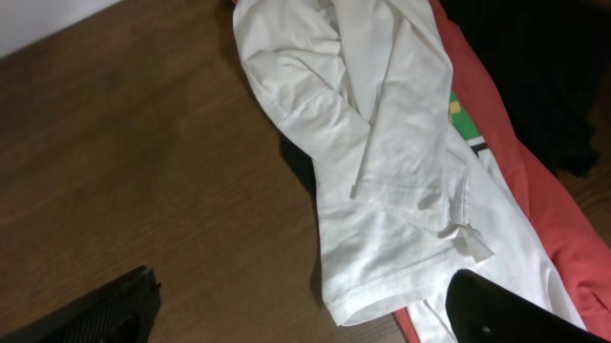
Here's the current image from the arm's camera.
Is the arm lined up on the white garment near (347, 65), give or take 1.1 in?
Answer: No.
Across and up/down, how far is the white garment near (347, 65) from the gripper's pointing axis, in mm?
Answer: Right 37 mm, then up 43 mm.
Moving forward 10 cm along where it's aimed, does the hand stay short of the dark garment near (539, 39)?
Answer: Yes.
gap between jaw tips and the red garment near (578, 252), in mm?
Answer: Roughly 293 mm.
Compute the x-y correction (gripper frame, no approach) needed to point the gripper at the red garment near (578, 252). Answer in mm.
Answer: Right 236 mm, then down 103 mm.
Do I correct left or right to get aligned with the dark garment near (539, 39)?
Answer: Right.
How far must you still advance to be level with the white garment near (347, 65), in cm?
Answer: Roughly 21.2 cm.
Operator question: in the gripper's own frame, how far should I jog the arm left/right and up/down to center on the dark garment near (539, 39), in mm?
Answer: Right 233 mm, then up 63 mm.
